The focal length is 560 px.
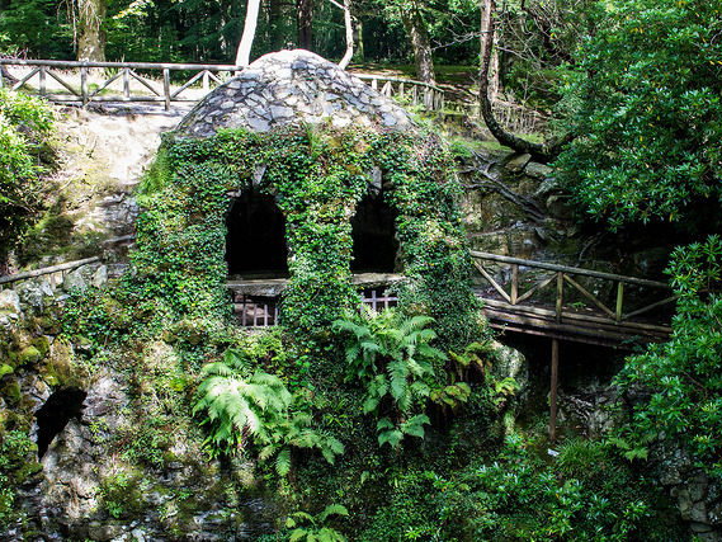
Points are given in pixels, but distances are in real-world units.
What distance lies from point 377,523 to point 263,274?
20.5ft

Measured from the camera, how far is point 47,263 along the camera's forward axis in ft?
35.9

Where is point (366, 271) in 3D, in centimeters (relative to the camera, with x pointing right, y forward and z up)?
(12, 1338, 0)

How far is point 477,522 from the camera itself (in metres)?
8.44

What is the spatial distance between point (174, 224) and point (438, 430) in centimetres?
564

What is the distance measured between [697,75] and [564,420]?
245 inches

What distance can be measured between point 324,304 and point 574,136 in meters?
7.10

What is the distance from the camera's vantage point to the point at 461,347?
9846mm

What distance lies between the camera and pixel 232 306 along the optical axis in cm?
957

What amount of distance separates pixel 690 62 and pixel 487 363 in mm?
5599

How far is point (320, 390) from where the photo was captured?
9142 millimetres

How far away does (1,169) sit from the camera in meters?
10.1

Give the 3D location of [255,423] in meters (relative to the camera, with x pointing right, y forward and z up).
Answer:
(-1.54, 8.15, -2.23)

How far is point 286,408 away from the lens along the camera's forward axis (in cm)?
867

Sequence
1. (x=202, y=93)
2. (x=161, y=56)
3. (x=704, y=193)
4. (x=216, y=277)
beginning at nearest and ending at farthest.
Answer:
(x=704, y=193) → (x=216, y=277) → (x=202, y=93) → (x=161, y=56)

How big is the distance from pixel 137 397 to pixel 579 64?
9.65 metres

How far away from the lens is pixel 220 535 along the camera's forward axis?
26.9ft

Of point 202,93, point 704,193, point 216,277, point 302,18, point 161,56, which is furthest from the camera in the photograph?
point 161,56

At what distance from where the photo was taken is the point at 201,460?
848cm

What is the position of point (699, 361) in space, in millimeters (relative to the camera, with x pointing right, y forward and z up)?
(4391, 7105, -1168)

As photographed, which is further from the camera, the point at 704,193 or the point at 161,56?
the point at 161,56

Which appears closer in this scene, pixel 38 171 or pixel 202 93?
pixel 38 171

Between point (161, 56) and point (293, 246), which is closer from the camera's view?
point (293, 246)
